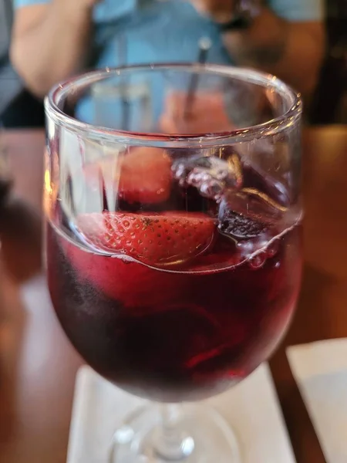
what is distance of the spot at pixel 172,237 to the camera
[millimeters]
Answer: 251mm.
I'm wondering how far the sliced strawberry near 149,235 is from the wine glass near 174,240. [millimeters]
Answer: 8mm.
the camera and the spot at pixel 218,274 less than 340mm apart? Yes or no?
Answer: Yes.
How far back from the lens is the sliced strawberry near 149,235, in millimeters?
Answer: 251mm.
What depth would a depth sensor at the camera report for the glass rim near 176,139, in millimeters?
Answer: 236mm.
